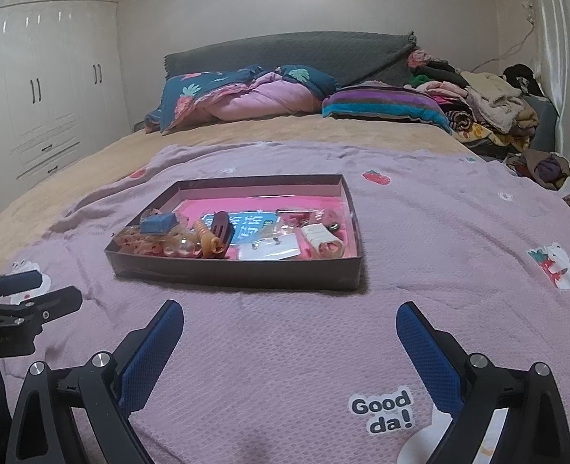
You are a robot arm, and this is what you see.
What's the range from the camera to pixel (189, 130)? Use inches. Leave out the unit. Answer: 50.3
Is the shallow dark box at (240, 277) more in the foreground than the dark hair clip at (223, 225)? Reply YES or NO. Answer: YES
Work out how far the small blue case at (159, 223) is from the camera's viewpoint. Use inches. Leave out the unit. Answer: 11.4
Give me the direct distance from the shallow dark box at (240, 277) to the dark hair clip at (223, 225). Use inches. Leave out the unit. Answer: 4.2
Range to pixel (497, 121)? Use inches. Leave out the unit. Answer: 44.2
